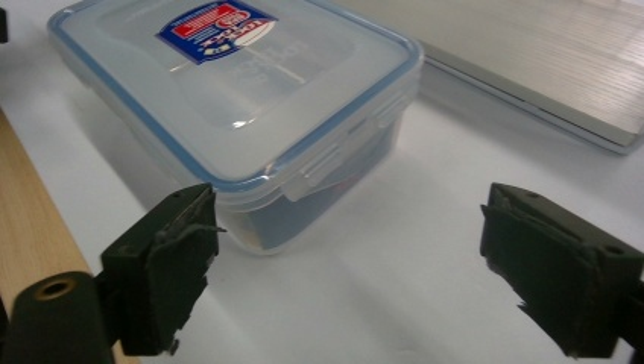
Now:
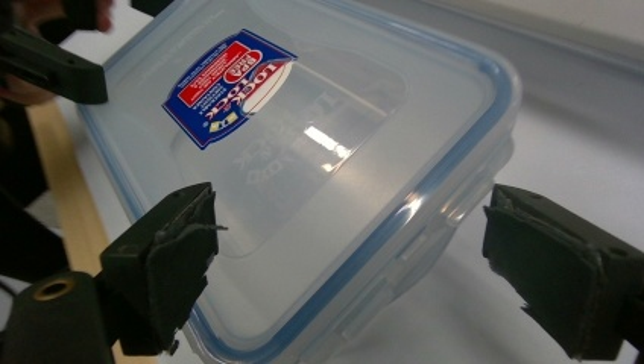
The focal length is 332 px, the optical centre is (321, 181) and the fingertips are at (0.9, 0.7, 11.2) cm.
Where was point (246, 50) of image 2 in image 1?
[235, 10]
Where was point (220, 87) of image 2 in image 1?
[213, 29]
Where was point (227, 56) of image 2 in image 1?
[218, 11]
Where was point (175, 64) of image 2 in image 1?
[166, 10]
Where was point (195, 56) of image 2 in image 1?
[186, 8]
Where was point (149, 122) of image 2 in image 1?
[141, 46]
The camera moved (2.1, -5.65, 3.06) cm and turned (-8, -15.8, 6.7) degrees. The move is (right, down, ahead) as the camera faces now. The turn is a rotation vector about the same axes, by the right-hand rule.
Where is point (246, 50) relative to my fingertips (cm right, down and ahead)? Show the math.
Same point in image 1: (235, 10)
Lens distortion: small
With the camera's turn undone = (235, 10) rotated by (8, 15.8, -6.7) degrees = (302, -38)
Disparity in y = -38 − 50 = -88 px
Pixels from centre = -38 − 181 = -219 px
Depth = (focal length × move down − pixels from centre × move ahead) / disparity = (332 × (-5.65) − (-219) × 3.06) / (-88) = (-1875.8 − (-670.14)) / (-88) = -1205.66 / (-88) = 13.7 cm
Right of the camera = (x − centre x) × depth / focal length = (246 − 321) × 13.7 / 332 = -3.1 cm
Down from the camera = (y − centre y) × depth / focal length = (50 − 181) × 13.7 / 332 = -5.4 cm
From the fingertips = (right, down, depth) − fingertips = (-3.1, -5.4, 13.7) − (0.9, 0.7, 11.2) = (-4.0, -6.1, 2.5) cm
Would the fingertips close on that exact spot? no
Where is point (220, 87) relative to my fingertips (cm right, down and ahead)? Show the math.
Same point in image 1: (213, 29)
Lens distortion: small
With the camera's turn undone = (213, 29) rotated by (8, 15.8, -6.7) degrees = (284, -11)
Disparity in y = -11 − 87 = -98 px
Pixels from centre = -11 − 181 = -192 px
Depth = (focal length × move down − pixels from centre × move ahead) / disparity = (332 × (-5.65) − (-192) × 3.06) / (-98) = (-1875.8 − (-587.52)) / (-98) = -1288.28 / (-98) = 13.1 cm
Right of the camera = (x − centre x) × depth / focal length = (220 − 321) × 13.1 / 332 = -4.0 cm
Down from the camera = (y − centre y) × depth / focal length = (87 − 181) × 13.1 / 332 = -3.7 cm
From the fingertips = (right, down, depth) − fingertips = (-4.0, -3.7, 13.1) − (0.9, 0.7, 11.2) = (-4.9, -4.4, 1.9) cm
Would the fingertips close on that exact spot? no
